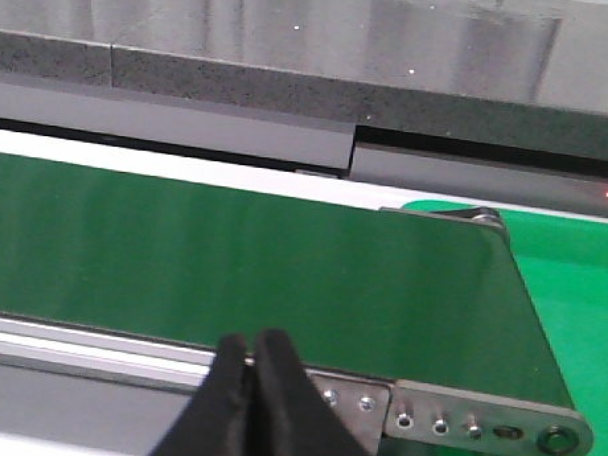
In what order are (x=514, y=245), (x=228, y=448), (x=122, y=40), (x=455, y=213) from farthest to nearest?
(x=122, y=40) > (x=514, y=245) > (x=455, y=213) > (x=228, y=448)

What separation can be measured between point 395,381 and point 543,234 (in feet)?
0.908

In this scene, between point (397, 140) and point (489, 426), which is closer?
point (489, 426)

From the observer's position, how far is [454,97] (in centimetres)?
54.6

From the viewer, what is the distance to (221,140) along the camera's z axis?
590 millimetres

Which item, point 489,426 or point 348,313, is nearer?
point 489,426

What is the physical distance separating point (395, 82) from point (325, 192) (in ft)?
0.361

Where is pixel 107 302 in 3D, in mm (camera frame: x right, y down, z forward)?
(-89, 34, 292)

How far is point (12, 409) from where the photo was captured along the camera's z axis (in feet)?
1.026

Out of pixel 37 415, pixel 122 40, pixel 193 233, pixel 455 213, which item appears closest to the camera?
pixel 37 415

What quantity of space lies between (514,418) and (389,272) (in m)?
0.098

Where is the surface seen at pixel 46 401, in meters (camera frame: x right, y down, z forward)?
(-0.122, 0.082, 0.306)

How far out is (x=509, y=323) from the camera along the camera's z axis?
323 mm

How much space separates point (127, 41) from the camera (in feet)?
1.834

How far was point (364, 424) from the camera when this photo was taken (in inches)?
11.13

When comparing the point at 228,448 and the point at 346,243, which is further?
the point at 346,243

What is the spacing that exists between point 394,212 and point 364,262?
65mm

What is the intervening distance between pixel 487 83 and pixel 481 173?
0.079 meters

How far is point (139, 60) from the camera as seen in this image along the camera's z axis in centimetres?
54.5

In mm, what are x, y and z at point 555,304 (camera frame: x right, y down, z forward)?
(170, 52, 464)

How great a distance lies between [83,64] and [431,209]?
31.7 centimetres

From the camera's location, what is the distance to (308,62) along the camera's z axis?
57.5 cm

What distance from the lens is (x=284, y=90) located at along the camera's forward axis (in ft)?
1.812
